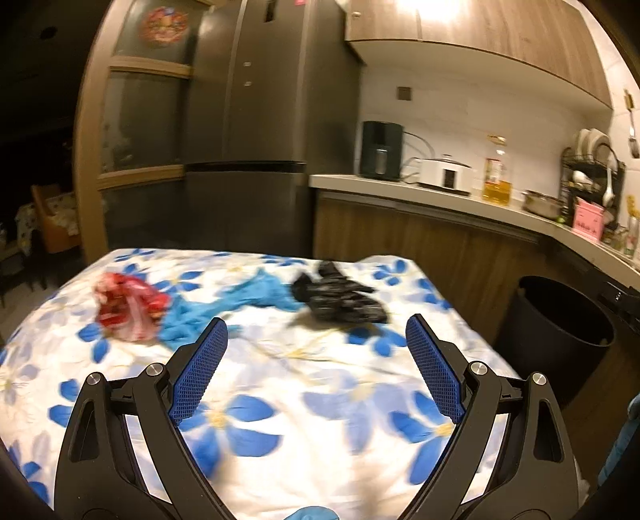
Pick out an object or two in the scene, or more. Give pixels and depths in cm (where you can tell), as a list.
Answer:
- black crumpled bag (340, 298): 28.0 cm
- bin (556, 332)
- floral cloth (279, 400): 18.9 cm

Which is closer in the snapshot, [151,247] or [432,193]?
[432,193]

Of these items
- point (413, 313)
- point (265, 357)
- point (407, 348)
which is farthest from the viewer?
point (413, 313)

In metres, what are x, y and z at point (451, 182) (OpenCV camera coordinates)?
(0.581, -0.316, 0.911)

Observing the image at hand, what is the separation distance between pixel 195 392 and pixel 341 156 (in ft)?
4.06

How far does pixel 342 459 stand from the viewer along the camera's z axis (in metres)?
0.14

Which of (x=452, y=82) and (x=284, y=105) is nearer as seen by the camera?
(x=284, y=105)

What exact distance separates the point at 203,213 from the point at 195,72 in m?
0.79

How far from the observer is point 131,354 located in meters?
0.19

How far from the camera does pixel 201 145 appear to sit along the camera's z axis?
1.00m

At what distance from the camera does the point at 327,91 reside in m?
0.88

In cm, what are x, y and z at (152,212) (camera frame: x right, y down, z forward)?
(-87.1, -22.6, 105.9)

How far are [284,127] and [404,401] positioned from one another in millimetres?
874

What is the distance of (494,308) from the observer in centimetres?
76.4

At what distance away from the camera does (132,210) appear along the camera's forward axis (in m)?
0.95

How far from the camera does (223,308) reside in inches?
11.70

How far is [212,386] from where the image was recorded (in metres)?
0.19

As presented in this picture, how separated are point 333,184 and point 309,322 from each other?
708mm
